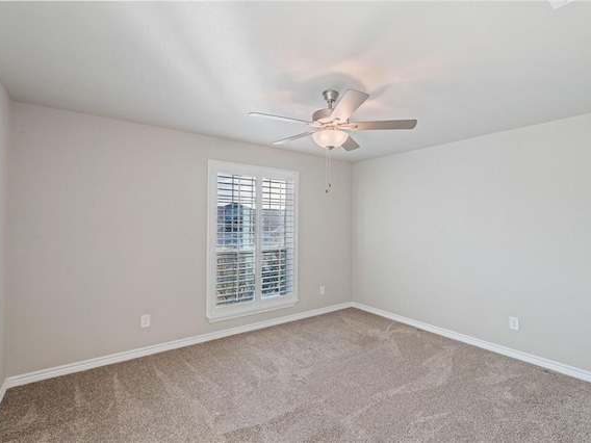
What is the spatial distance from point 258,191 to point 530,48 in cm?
305

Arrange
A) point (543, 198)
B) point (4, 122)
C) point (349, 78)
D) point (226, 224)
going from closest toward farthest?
1. point (349, 78)
2. point (4, 122)
3. point (543, 198)
4. point (226, 224)

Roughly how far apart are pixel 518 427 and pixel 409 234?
2.58 meters

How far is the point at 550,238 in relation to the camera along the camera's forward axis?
303 cm

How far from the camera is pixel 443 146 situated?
3935mm

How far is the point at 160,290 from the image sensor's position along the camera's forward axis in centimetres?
351

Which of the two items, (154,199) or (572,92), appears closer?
(572,92)

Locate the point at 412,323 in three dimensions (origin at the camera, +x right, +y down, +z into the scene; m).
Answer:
(1.60, 1.40, 4.26)

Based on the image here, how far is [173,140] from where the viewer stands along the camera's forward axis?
357 cm

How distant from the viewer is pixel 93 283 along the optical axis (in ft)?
10.3

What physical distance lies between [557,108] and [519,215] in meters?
1.09

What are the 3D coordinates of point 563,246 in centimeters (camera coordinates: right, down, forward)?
(259, 25, 295)

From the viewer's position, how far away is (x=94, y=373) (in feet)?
9.80

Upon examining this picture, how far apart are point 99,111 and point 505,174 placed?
415 cm

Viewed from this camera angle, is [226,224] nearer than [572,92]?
No

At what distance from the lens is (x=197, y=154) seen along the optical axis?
3732 millimetres

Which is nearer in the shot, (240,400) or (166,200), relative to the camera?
(240,400)

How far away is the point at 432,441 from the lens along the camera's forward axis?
2.01 meters

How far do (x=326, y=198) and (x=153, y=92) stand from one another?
2.91 m

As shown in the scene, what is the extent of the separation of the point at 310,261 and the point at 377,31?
11.3 ft

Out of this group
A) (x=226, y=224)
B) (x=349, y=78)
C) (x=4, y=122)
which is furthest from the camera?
(x=226, y=224)

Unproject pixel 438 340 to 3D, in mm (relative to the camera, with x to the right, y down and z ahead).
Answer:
(1712, 1420, 3713)

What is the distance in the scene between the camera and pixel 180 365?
3149 millimetres
